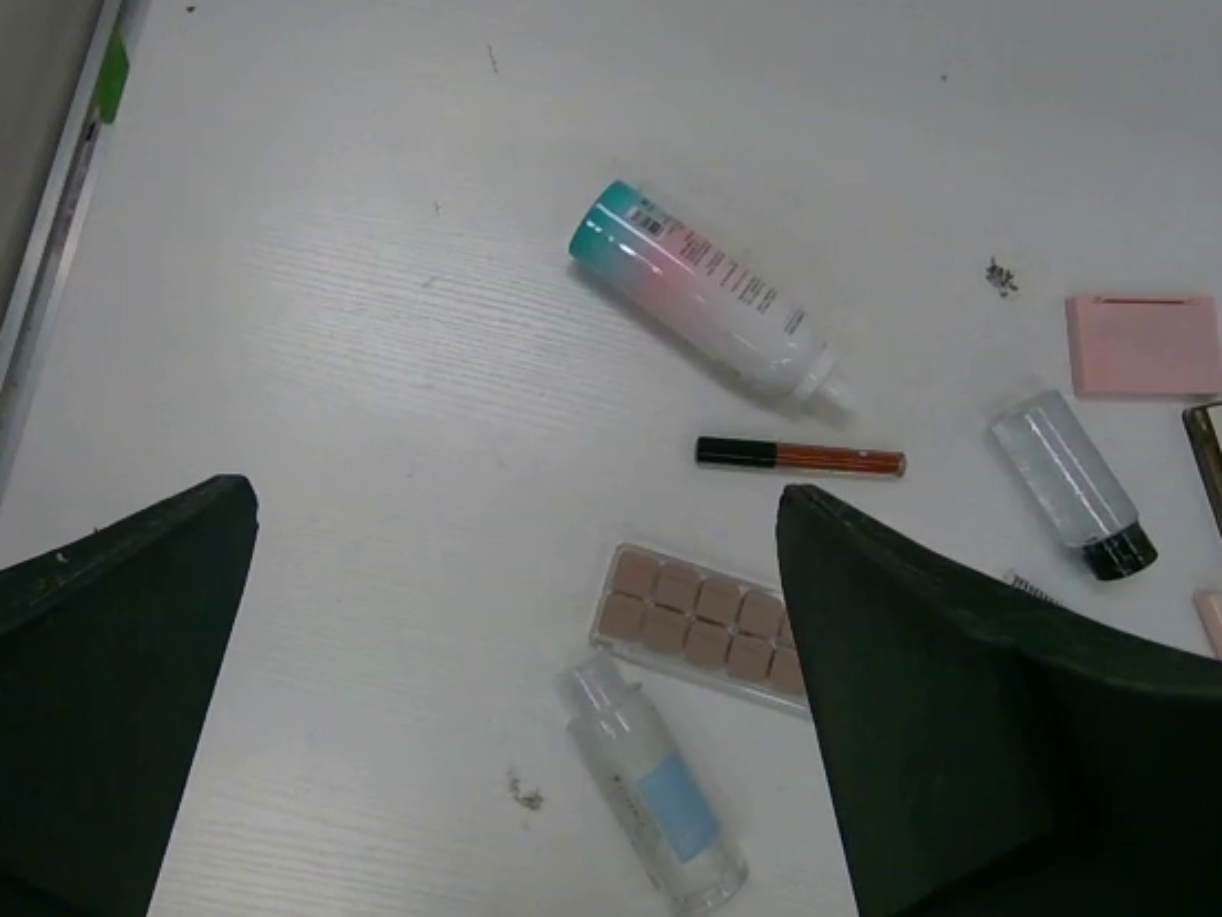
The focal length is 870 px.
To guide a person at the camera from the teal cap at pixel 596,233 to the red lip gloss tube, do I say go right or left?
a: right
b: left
a
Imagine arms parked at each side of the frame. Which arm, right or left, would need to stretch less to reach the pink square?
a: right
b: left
a
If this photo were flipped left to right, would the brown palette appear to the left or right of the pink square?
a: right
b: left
a
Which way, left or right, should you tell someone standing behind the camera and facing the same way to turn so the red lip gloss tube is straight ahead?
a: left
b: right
b
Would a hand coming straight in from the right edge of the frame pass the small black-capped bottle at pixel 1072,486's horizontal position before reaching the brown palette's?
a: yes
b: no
a
